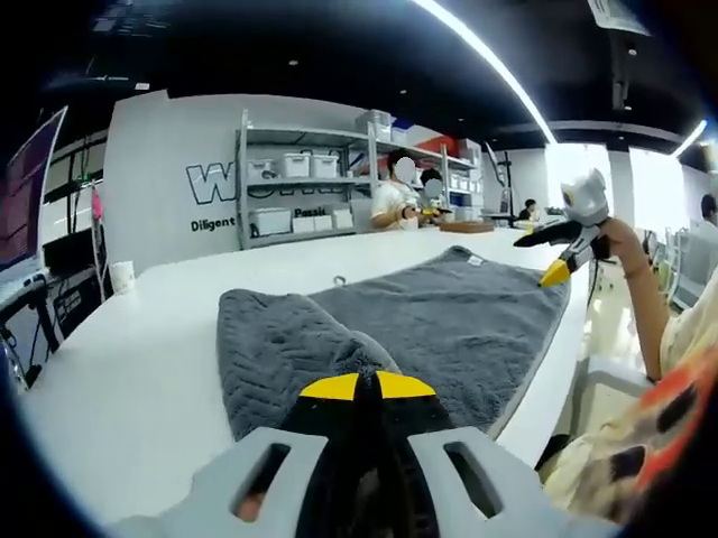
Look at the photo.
From the lens, the spot at pixel (x=322, y=119) is about 2.79 m away.
The distance from the spot at pixel (x=305, y=202) to the spot at pixel (x=518, y=165) is 5.25 m.
The spot at pixel (x=258, y=194) sits 2.49 m from the camera.
